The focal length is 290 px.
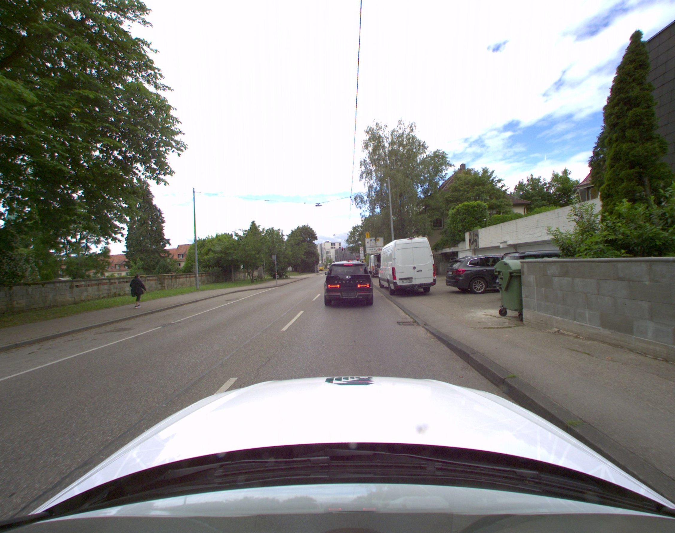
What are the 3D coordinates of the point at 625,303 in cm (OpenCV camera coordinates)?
(407, 51, 398)

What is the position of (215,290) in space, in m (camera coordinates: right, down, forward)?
(-9.83, 1.90, 23.71)

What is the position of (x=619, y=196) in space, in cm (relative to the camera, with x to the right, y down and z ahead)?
(604, -147, 604)

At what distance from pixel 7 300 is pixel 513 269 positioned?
19414mm

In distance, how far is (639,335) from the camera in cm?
380

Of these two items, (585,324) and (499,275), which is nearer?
(585,324)

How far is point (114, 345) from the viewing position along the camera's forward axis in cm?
687

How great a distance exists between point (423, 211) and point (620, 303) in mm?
29921

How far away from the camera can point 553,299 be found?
5.43 meters

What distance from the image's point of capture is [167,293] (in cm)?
2121

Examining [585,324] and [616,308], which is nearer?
[616,308]

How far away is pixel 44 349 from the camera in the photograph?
700cm

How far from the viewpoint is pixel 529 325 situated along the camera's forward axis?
20.2 ft

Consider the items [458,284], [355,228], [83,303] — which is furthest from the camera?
[355,228]

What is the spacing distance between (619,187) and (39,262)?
72.3 feet

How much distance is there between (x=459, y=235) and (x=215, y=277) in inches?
1104

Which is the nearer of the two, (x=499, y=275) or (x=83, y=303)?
(x=499, y=275)

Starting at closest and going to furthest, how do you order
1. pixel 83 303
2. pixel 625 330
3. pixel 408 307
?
pixel 625 330 → pixel 408 307 → pixel 83 303

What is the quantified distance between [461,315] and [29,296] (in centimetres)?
1858

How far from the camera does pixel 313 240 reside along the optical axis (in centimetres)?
6848

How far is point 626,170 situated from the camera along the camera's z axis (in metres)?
6.25

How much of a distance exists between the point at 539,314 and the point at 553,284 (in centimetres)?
79

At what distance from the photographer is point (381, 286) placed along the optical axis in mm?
18541
